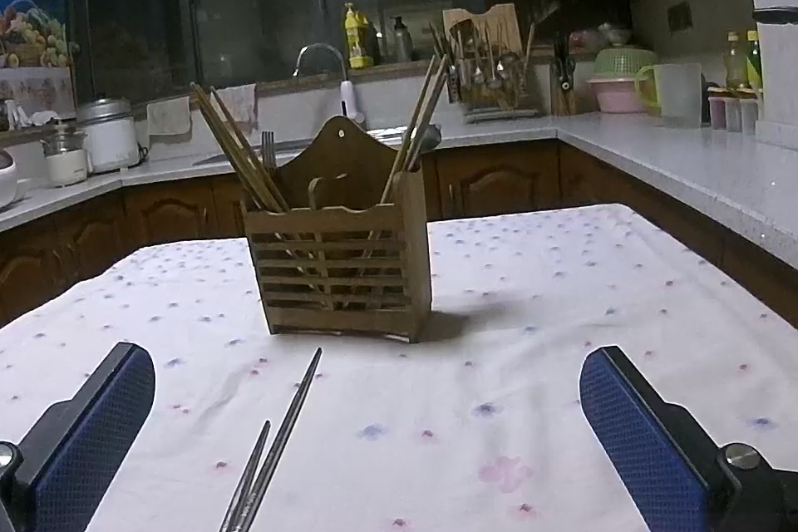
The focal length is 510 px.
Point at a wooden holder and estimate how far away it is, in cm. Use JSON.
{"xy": [337, 268], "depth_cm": 41.6}
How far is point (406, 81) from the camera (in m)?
1.92
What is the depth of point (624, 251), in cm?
50.6
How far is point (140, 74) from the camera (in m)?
2.29
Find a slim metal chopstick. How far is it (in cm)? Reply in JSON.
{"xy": [249, 493], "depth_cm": 24.4}
